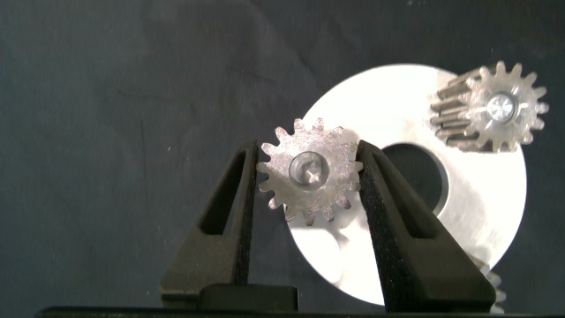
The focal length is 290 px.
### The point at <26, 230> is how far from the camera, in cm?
about 17.6 centimetres

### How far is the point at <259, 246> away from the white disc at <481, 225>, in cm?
about 13.2 centimetres

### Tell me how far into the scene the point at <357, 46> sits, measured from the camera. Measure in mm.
about 170 millimetres

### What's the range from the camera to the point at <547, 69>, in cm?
about 16.9 centimetres

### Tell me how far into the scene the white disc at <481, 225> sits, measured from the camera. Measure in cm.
about 16.7 centimetres

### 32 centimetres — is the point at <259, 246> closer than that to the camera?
yes

